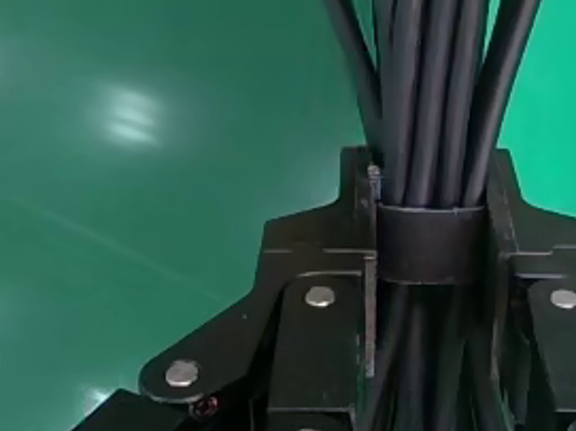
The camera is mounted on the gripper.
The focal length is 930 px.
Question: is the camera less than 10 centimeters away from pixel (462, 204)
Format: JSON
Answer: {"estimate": false}

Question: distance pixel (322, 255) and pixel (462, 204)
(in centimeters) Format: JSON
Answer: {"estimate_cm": 2.8}

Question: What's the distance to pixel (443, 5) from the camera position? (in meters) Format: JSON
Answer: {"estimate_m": 0.141}

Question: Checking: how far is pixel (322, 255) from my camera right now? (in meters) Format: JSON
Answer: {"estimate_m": 0.136}

